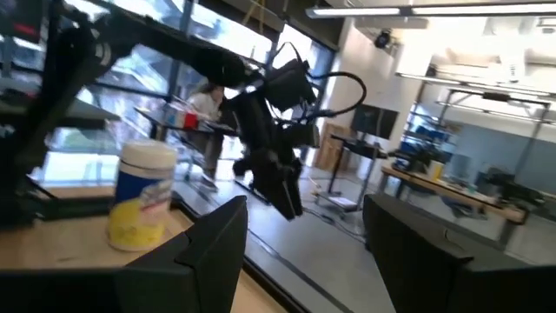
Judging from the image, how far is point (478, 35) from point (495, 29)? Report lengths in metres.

approximately 0.23m

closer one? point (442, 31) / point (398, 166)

point (398, 166)

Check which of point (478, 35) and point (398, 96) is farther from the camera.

point (398, 96)

